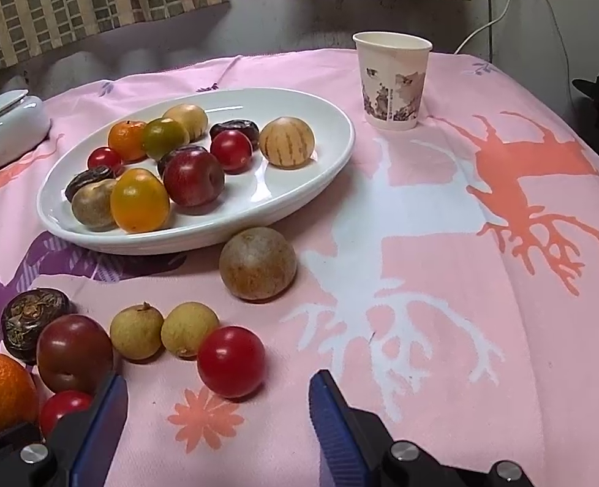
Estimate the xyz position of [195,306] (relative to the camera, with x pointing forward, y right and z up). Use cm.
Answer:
(16.9, -4.8, -2.9)

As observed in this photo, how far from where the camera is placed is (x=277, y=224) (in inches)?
9.46

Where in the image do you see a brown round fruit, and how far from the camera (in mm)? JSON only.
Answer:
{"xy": [256, 263], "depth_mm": 184}

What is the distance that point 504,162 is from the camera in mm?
271

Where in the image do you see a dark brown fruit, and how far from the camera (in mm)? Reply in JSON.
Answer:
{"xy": [34, 321], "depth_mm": 158}

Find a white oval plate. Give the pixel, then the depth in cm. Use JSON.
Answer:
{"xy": [323, 127], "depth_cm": 30.8}

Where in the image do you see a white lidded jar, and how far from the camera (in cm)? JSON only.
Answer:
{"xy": [8, 130], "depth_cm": 37.4}

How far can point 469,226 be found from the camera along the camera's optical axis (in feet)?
0.727

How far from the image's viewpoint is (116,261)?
8.67 inches

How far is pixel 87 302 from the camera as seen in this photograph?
19.6 cm

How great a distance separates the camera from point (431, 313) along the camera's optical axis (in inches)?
7.00

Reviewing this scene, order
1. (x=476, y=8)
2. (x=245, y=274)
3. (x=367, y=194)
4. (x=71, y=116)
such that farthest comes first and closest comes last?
(x=476, y=8) > (x=71, y=116) > (x=367, y=194) > (x=245, y=274)

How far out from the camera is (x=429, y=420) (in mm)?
138

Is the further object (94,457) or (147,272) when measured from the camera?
(147,272)

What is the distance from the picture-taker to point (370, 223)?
234 millimetres

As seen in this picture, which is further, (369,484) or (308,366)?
(308,366)

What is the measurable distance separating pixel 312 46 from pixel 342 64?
56.4cm

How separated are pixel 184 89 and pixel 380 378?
0.451m

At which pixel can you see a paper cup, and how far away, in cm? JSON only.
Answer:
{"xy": [392, 79], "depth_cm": 30.0}

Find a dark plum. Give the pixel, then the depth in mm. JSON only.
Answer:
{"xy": [74, 351], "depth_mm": 138}

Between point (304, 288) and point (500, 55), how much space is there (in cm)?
105.7

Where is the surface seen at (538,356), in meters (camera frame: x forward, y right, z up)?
(0.152, 0.120, -0.049)

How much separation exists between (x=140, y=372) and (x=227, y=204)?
12.9cm
